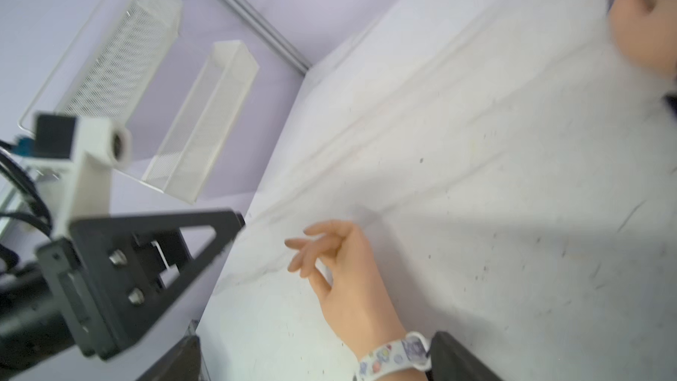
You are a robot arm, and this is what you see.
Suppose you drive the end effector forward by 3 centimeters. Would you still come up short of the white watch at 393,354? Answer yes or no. Yes.
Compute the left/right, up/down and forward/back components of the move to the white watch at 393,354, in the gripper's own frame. It's 0.052 meters to the right, 0.068 meters down and 0.045 meters forward.
